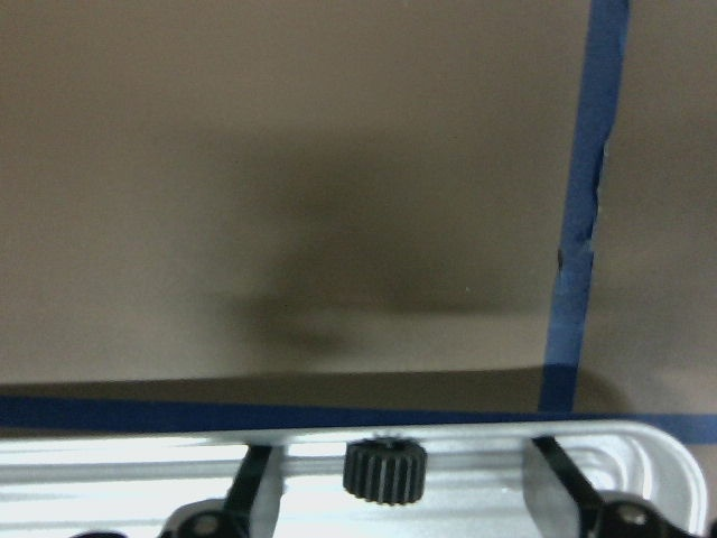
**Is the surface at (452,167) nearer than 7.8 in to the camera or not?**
Yep

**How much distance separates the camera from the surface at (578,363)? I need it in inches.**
5.8

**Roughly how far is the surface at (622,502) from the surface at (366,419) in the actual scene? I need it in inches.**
2.6

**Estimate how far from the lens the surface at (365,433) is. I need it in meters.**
0.132

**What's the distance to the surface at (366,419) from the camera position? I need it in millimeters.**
149

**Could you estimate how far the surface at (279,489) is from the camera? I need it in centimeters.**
15.1

